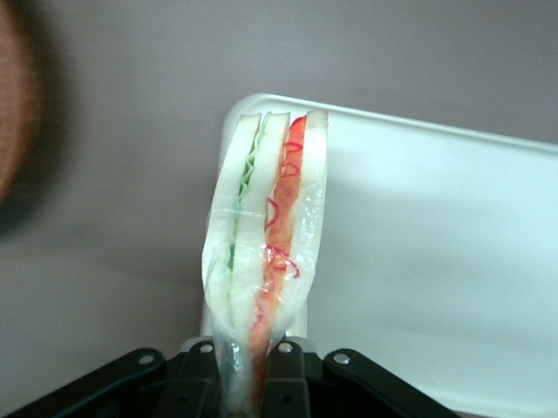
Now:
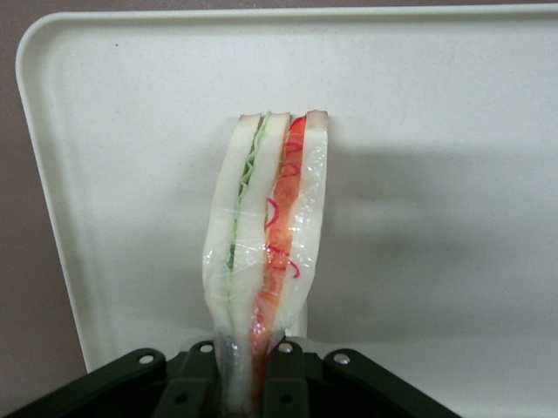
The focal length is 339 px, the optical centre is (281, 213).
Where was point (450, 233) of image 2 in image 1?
[484, 273]
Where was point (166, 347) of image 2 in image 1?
hidden
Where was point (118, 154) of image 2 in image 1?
hidden
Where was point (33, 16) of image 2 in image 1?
[245, 90]
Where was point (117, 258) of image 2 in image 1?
hidden
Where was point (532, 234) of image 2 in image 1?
[536, 281]
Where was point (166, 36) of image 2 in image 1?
[331, 118]
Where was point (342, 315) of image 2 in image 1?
[400, 319]
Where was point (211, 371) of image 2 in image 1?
on the gripper
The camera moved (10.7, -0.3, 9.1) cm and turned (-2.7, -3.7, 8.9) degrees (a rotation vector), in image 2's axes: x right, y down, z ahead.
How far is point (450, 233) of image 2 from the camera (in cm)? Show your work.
Match in image 1: (484, 273)
Lens distortion: small
With the camera's turn undone = (484, 273) rotated by (2.7, 3.7, -8.9) degrees = (520, 224)
Shift in x = 520 − 450 = 70 px
Pixels from centre = 520 − 281 = 239 px
Depth = (focal length × move right − pixels from centre × move ahead) ÷ shift = (339 × 10.7 − 239 × 9.1) ÷ 70 = (3627.3 − 2174.9) ÷ 70 = 1452.4 ÷ 70 = 20.7 cm
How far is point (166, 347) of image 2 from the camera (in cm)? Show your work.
Match in image 1: hidden, so can't triangulate
Estimated depth ≈ 24.9 cm
